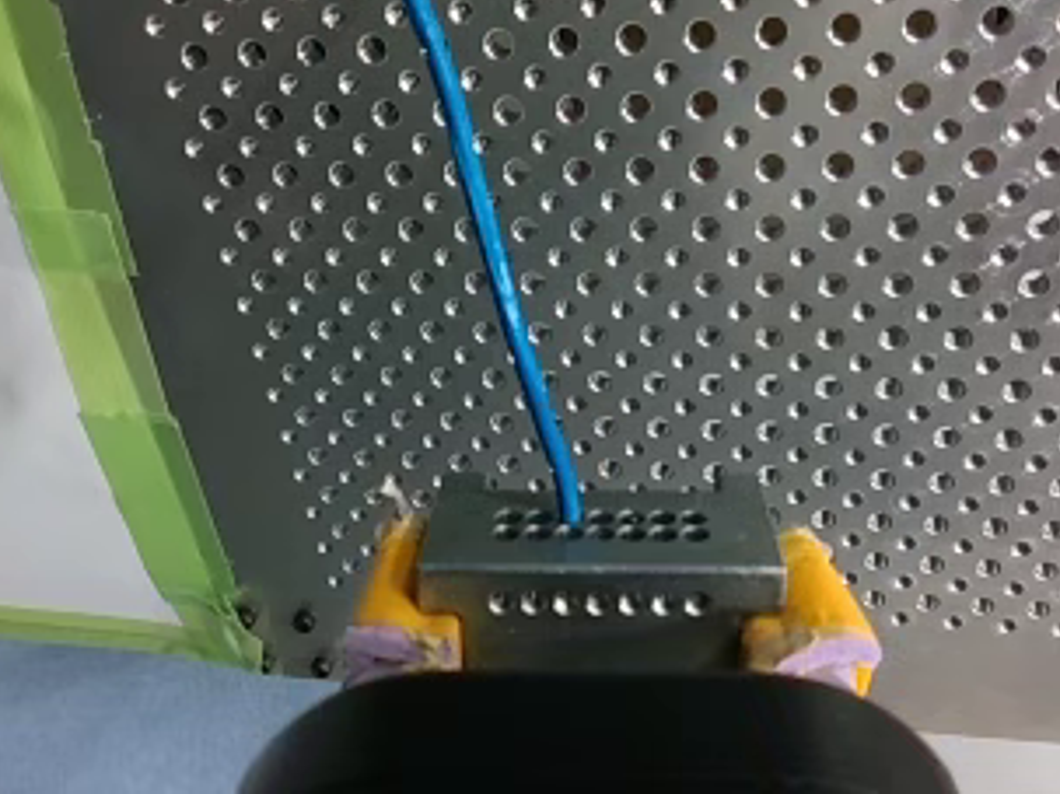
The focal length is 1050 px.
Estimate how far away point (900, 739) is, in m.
0.080
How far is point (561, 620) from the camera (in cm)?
11.7
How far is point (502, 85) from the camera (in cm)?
32.0
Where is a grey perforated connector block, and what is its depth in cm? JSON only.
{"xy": [627, 592], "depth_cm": 11.6}
